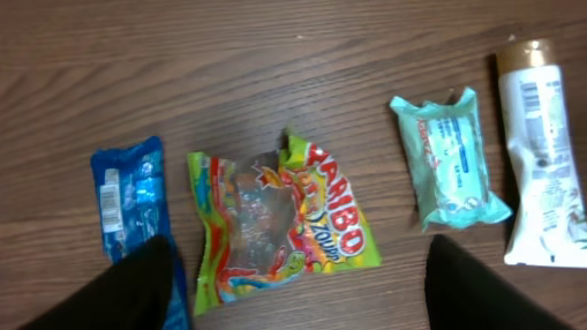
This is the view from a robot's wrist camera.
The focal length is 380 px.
(1) Tell me how much farther the gripper must advance to line up with the mint-green packet located at (439,127).
Solution: 21.4 cm.
(2) How far does the arm still need to advance before the fingertips are even with the white tube located at (552,241)?
Solution: 18.3 cm.
(3) distance left right from fingers to the mint-green packet located at (439,127)?
Solution: Right: 12.4 cm.
(4) Sideways move to line up with the white tube located at (552,241), please.
Solution: Right: 23.4 cm.
